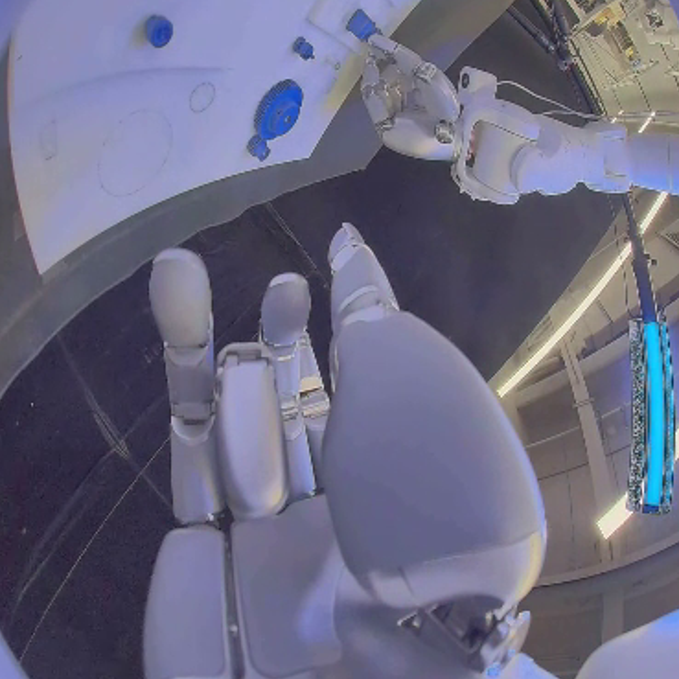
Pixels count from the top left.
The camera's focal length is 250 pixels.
Estimate the distance between the camera and the spot at 216,87.
1) 0.233 metres
2) 0.151 metres
3) 0.098 metres
Answer:
2) 0.151 metres
how far apart the spot at 324,102 and the spot at 311,253
1) 0.616 metres
2) 1.174 metres
Answer:
1) 0.616 metres
Which is at a greater distance from the camera, the spot at 503,337 or the spot at 208,124?
1) the spot at 503,337
2) the spot at 208,124
Answer:
1) the spot at 503,337
Would you say the spot at 311,253 or the spot at 247,118 is farther from the camera?
1) the spot at 247,118
2) the spot at 311,253
Answer:
2) the spot at 311,253
